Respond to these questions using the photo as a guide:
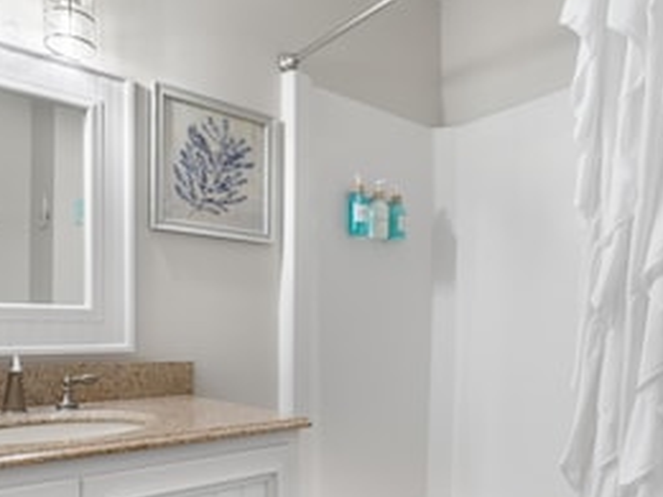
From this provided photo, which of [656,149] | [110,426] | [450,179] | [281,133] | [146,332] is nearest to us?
[656,149]

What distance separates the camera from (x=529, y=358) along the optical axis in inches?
87.8

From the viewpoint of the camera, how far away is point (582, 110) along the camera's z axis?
1.12m

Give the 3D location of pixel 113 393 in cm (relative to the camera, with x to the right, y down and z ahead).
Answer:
(-59, 40, 155)

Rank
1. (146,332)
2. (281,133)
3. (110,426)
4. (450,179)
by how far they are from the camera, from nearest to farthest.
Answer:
(110,426)
(146,332)
(281,133)
(450,179)

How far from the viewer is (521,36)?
7.92 ft

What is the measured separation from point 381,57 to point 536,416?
4.88 ft

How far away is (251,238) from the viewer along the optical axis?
1944 mm

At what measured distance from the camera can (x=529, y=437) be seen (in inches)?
85.9

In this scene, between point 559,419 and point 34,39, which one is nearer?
point 34,39

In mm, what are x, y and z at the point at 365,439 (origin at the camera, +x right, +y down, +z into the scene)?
(125, 730, 2161)

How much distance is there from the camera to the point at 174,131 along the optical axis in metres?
1.80

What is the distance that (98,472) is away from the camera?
97 cm

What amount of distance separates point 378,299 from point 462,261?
435 mm

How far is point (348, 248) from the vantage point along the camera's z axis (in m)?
2.21

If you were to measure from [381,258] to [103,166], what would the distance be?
1.09 m

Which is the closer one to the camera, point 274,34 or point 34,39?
point 34,39

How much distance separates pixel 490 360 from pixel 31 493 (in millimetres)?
1829

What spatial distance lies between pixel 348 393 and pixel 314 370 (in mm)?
188

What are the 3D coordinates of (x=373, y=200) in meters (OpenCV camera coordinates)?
(0.15, -0.15, 2.27)

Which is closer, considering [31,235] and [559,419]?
[31,235]

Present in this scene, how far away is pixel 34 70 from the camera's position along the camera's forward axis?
1.54 m

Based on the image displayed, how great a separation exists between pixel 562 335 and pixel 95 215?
1598 mm
